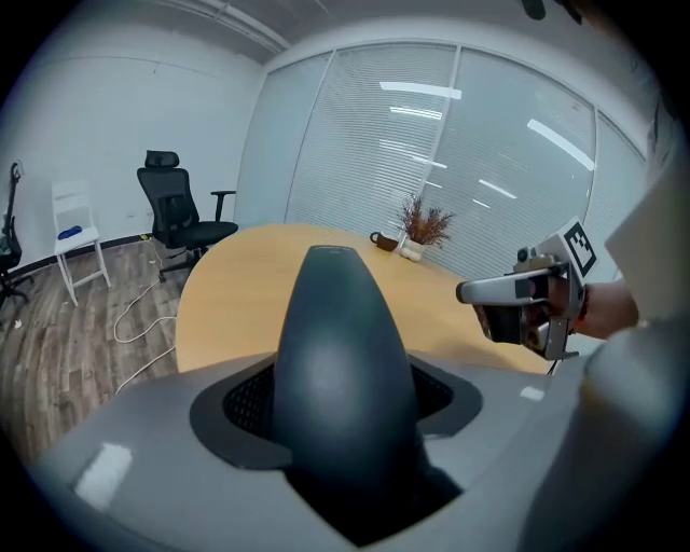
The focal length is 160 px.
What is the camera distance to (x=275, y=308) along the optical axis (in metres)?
0.212

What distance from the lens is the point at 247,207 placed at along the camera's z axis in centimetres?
179.7

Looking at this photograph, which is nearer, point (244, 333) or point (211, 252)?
point (244, 333)

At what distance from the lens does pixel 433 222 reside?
0.586 meters

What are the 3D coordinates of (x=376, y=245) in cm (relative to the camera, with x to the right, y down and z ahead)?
(15.6, -12.3, 70.3)

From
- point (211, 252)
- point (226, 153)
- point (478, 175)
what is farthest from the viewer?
point (226, 153)

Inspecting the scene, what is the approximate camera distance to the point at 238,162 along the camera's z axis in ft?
5.588

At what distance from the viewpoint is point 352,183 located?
1.095 m

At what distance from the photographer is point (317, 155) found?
1172 mm

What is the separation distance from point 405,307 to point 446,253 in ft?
2.595

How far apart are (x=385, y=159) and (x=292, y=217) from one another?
940 millimetres

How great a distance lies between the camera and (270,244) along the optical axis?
395mm

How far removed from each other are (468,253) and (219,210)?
1.917m

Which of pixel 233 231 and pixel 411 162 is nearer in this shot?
pixel 411 162

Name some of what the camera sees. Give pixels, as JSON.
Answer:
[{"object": "black office chair", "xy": [177, 210]}]

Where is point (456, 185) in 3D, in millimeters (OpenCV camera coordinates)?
(675, -511, 770)

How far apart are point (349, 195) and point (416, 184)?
472mm

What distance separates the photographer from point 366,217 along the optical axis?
1105mm
